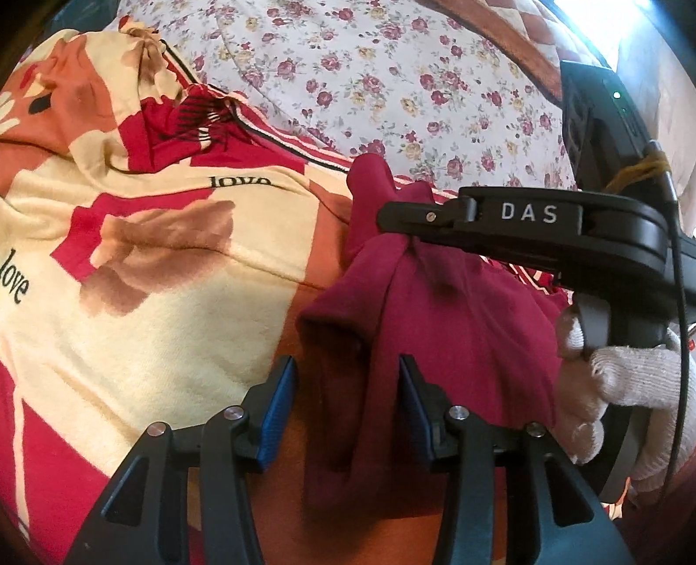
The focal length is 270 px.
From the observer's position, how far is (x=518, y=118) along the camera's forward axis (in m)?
0.30

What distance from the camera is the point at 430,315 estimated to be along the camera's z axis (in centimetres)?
13.9

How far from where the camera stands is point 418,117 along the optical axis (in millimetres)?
298

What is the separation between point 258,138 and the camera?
26.5 centimetres

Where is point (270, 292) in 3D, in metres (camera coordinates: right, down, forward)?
(-0.044, 0.005, 0.147)

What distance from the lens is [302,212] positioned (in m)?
0.22

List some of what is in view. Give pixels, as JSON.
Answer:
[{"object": "maroon garment", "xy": [457, 331]}]

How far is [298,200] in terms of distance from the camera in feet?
0.75

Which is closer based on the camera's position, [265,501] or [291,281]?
[265,501]

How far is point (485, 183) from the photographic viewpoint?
1.102 ft

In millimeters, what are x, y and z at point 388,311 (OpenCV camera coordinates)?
(19, 14, 126)

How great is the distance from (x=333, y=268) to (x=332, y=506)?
0.14m

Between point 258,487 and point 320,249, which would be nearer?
point 258,487

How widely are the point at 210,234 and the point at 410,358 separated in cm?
12.9

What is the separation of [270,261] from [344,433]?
0.10 meters

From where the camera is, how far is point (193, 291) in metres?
0.12

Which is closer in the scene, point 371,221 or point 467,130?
point 371,221

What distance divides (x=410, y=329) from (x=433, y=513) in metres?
0.09
